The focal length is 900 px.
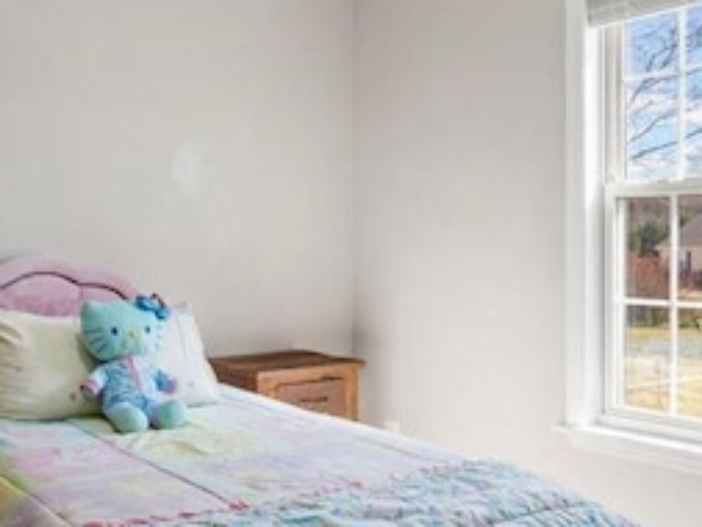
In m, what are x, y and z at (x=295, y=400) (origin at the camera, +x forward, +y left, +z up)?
(3.50, 0.23, -0.53)

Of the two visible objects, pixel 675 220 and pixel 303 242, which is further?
pixel 303 242

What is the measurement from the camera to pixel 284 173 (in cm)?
391

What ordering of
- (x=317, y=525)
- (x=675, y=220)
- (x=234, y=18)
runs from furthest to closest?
1. (x=234, y=18)
2. (x=675, y=220)
3. (x=317, y=525)

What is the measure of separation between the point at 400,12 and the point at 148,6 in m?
1.10

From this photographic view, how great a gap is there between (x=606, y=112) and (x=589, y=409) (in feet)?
3.36

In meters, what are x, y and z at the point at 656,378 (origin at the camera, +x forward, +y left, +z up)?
(3.11, -0.98, -0.37)

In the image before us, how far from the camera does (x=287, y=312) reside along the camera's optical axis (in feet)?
12.9

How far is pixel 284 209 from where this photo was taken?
12.8 feet

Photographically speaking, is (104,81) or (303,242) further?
(303,242)

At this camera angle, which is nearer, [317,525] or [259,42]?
[317,525]

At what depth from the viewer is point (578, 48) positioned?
321cm

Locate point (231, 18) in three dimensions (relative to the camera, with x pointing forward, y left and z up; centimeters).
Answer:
(370, 51, 103)

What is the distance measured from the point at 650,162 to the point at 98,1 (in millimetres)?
2055

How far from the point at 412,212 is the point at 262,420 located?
4.90 feet

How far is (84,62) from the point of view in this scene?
10.7 ft

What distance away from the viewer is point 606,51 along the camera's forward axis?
10.6ft

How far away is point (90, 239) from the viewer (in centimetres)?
328

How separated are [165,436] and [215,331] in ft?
4.30

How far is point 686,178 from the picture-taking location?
2998 millimetres

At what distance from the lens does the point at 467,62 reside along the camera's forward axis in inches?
141

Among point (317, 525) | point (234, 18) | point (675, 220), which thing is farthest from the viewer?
point (234, 18)

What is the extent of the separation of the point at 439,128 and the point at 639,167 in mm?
858
